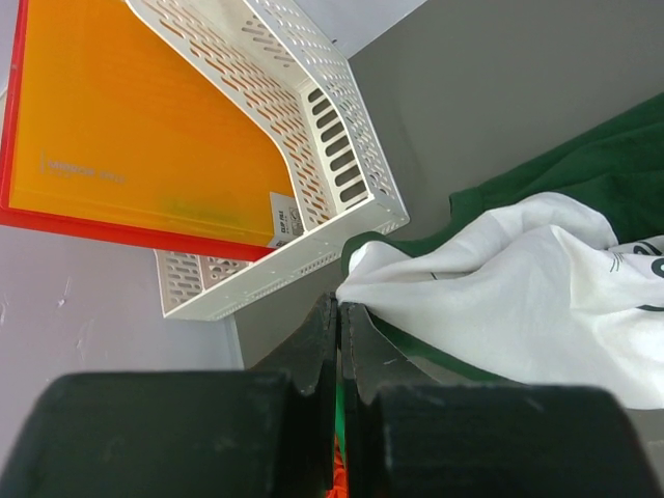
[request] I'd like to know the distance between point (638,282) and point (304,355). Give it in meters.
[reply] 0.276 meters
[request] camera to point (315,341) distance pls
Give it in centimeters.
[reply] 9.5 centimeters
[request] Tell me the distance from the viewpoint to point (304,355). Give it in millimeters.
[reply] 87 millimeters
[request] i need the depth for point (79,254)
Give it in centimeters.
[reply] 49.3 centimeters
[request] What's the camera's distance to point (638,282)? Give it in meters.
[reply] 0.268 meters
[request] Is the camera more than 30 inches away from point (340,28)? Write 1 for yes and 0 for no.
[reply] 0
